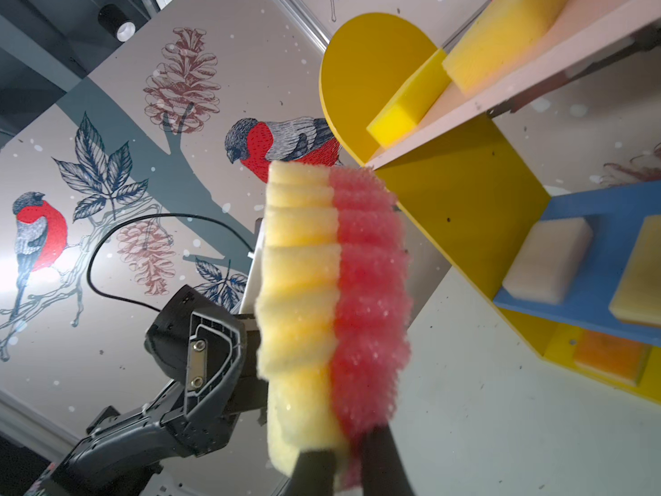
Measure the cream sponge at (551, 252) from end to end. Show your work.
True size ≈ 11.7 cm
Edge pixels: (528, 300), (568, 218)
Size in pixels = √((568 - 528)² + (300 - 218)²) = 91 px
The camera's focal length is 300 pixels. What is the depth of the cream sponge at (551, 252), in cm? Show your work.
Distance from the camera = focal length × true size / size in pixels = 300 × 11.7 / 91 = 38.6 cm
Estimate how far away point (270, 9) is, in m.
0.771
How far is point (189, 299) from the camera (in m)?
0.290
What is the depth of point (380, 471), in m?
0.062
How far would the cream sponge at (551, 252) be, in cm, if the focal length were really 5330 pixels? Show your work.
Distance from the camera = focal length × true size / size in pixels = 5330 × 11.7 / 91 = 685.3 cm
